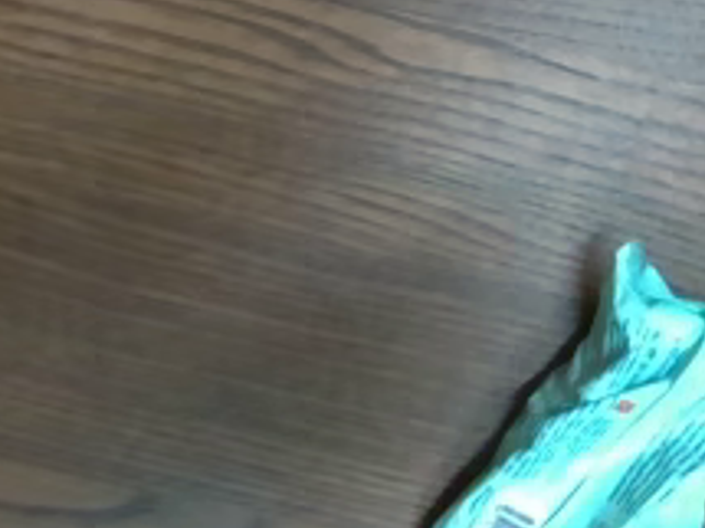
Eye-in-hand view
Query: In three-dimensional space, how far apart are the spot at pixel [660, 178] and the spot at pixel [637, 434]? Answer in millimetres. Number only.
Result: 79
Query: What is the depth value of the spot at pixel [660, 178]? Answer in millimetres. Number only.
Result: 326
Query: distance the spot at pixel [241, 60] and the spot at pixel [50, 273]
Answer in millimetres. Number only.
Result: 90
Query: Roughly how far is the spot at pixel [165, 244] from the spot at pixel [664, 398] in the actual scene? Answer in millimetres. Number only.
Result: 158
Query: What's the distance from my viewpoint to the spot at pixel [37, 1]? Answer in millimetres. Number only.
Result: 329
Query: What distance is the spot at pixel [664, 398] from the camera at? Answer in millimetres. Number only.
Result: 304
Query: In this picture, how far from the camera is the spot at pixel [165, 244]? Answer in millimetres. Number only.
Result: 337
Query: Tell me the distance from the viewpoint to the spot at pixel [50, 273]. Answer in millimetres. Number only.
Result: 340
